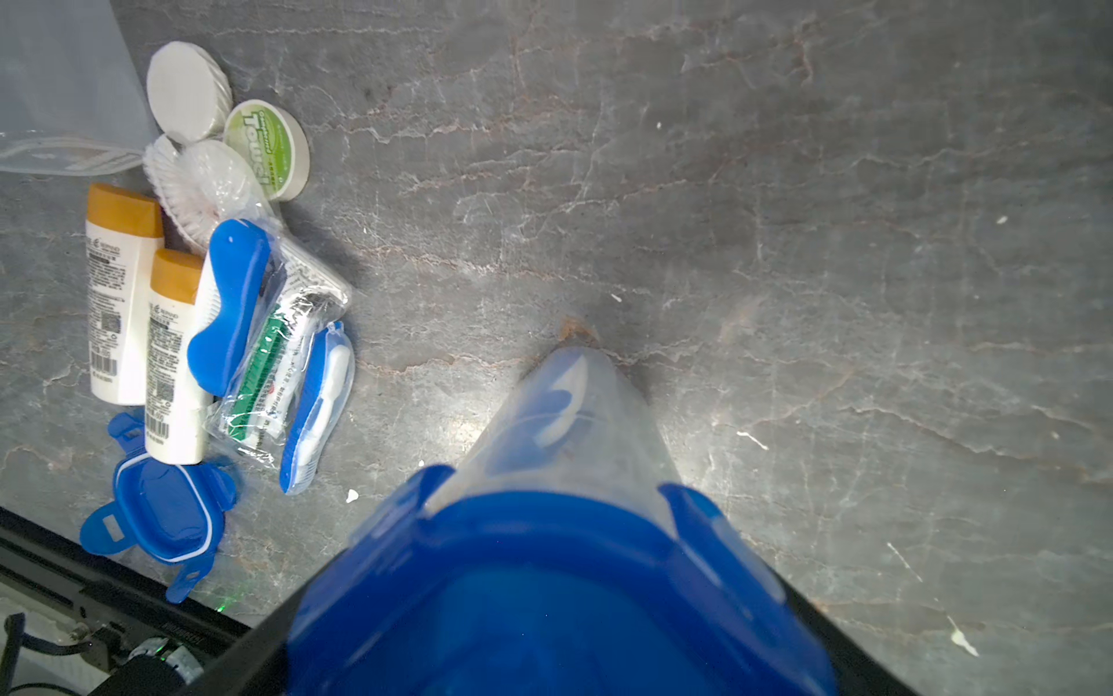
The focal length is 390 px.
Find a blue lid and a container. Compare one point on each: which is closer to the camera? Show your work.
Blue lid: pixel (164, 513), depth ≈ 28.2 cm
Container: pixel (125, 216), depth ≈ 21.4 cm
Compare the depths: 21.4 < 28.2
Closer to the camera: container
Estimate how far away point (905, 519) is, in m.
0.181
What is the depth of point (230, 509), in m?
0.271
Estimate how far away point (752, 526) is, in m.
0.196
